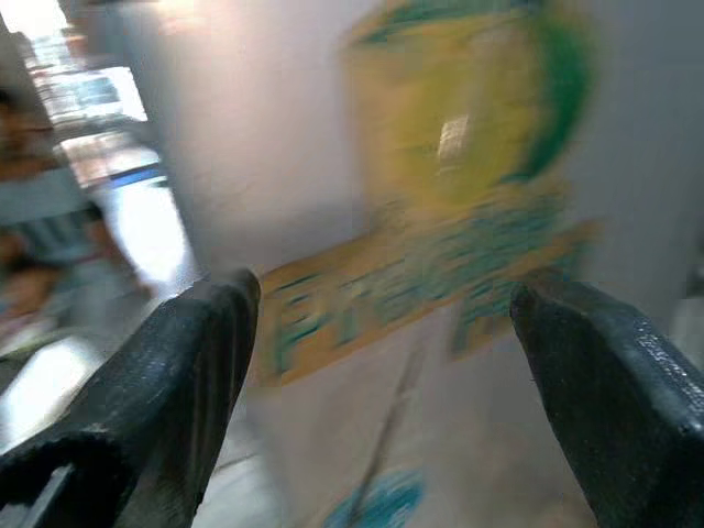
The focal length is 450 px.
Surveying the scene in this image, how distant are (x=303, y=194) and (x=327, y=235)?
0.02m

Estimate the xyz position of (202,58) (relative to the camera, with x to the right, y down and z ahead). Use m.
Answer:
(-0.045, -0.061, 0.135)

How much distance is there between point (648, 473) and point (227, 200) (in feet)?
0.43

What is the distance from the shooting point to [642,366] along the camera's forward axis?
2.46 inches

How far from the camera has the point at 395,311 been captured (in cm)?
21.8

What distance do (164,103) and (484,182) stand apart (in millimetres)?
142

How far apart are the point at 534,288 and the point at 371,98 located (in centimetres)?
10.3

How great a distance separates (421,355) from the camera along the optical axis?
23.5 centimetres

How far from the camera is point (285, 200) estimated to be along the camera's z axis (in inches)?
6.46

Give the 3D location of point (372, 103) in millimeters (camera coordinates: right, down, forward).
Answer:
(8, -58, 165)

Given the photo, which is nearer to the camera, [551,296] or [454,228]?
[551,296]

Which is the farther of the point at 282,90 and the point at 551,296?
the point at 282,90

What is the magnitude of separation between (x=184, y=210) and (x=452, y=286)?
0.14 metres

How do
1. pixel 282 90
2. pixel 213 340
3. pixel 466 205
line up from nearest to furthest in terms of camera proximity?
1. pixel 213 340
2. pixel 282 90
3. pixel 466 205

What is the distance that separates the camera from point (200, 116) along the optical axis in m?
0.14

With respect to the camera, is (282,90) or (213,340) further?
(282,90)

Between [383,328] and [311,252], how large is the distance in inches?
2.47

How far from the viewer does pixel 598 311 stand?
7.2 centimetres

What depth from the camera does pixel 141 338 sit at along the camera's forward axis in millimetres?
68

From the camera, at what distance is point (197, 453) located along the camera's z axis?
0.227 feet

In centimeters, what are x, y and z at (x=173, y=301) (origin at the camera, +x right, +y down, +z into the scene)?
(-3.1, 0.7, 7.8)

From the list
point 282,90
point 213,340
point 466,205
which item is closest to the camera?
point 213,340

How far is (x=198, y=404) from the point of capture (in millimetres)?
68
